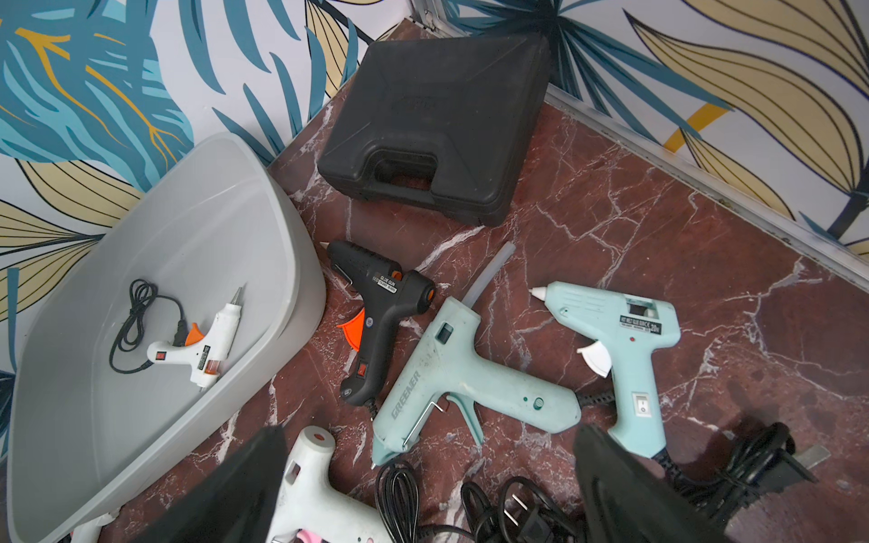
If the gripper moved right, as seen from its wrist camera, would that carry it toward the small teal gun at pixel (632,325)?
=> Yes.
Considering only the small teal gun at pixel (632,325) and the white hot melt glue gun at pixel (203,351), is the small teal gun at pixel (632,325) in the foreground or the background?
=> The foreground.
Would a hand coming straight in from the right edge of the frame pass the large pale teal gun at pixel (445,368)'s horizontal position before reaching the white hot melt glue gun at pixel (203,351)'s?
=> Yes.
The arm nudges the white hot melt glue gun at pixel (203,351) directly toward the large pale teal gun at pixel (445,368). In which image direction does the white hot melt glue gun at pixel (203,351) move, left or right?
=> Right.
